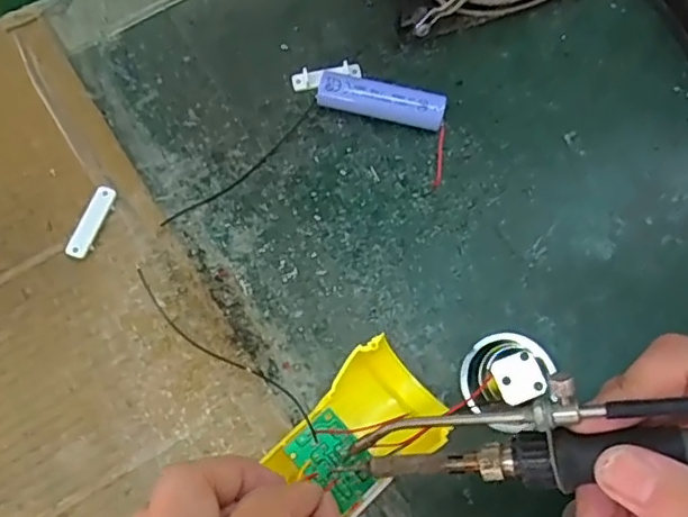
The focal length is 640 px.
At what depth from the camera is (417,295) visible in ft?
1.01

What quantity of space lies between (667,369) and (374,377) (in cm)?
12.4

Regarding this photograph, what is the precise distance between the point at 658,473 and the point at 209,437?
0.18 meters

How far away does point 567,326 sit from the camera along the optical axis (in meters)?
0.30

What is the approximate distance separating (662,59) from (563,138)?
71 mm

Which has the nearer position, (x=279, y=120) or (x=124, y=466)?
(x=124, y=466)

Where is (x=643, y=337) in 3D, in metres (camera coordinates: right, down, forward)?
(0.142, 0.038, 0.306)

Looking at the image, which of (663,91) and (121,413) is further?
(663,91)

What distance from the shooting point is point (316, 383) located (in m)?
0.29

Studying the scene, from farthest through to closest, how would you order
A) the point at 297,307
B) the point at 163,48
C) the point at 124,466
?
the point at 163,48 > the point at 297,307 > the point at 124,466

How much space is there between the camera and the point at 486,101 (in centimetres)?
33.3

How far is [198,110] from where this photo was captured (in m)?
0.33

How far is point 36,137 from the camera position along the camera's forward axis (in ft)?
1.04

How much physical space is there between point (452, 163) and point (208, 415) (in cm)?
16.9

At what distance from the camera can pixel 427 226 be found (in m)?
0.32

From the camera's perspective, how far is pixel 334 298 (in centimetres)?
30.7

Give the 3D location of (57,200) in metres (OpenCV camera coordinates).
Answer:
(-0.137, -0.028, 0.308)

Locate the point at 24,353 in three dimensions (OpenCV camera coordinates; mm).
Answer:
(-143, 42, 288)

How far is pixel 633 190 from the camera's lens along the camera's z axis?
32.3 centimetres

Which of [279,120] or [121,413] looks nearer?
[121,413]

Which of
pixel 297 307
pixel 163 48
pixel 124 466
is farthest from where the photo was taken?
pixel 163 48

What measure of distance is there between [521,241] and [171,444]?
0.617 ft

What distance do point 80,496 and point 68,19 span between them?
0.24m
